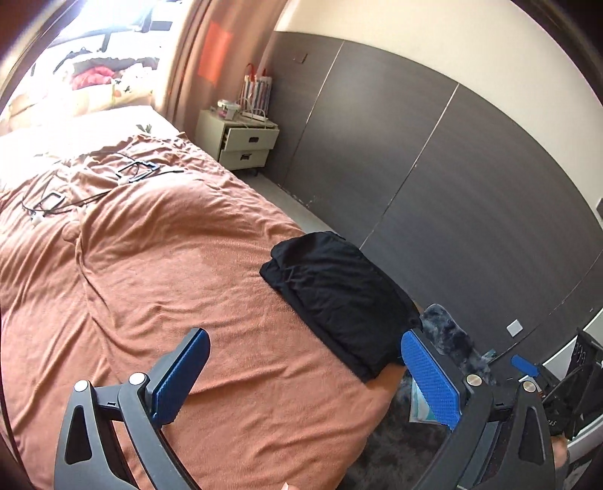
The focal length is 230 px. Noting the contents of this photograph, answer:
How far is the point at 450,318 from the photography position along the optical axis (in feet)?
3.52

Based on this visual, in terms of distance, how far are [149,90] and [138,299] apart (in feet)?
4.57

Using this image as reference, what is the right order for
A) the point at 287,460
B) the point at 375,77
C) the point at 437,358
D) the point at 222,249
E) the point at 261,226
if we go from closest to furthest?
the point at 437,358, the point at 287,460, the point at 222,249, the point at 261,226, the point at 375,77

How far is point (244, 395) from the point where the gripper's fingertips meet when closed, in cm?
21.9

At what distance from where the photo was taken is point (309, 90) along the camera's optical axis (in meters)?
1.11

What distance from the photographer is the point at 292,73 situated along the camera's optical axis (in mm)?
1116

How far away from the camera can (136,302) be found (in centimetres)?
29.4

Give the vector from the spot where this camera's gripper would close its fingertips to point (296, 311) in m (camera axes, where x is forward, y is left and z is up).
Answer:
(0.254, 0.010, -0.049)

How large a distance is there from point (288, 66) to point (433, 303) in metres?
1.71

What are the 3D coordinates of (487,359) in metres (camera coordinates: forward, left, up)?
(0.925, -1.068, -0.562)

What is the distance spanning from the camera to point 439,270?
1.05 metres

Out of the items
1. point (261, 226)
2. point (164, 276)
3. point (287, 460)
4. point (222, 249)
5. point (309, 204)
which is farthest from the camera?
point (309, 204)

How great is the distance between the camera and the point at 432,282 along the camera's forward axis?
109.3cm

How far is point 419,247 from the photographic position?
3.547 feet

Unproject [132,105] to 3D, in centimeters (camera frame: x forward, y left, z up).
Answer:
(84.4, 100.0, 91.7)

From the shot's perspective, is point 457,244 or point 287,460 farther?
point 457,244

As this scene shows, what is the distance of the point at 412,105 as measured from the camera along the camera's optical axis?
2.702 ft

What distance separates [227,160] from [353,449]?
4.612ft

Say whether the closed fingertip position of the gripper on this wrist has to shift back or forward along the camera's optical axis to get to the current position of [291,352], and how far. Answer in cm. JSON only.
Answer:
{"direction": "forward", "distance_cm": 21.2}

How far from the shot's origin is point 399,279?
3.992 feet

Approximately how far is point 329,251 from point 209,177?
0.39 m

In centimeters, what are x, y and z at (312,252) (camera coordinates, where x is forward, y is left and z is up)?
(45.0, -2.0, 1.8)

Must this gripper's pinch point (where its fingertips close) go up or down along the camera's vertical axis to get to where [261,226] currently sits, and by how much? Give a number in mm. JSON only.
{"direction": "up", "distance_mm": 113}

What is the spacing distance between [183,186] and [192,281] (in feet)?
0.80

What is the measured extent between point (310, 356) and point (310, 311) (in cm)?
7.5

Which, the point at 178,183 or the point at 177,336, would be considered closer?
the point at 177,336

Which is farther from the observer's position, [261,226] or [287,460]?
[261,226]
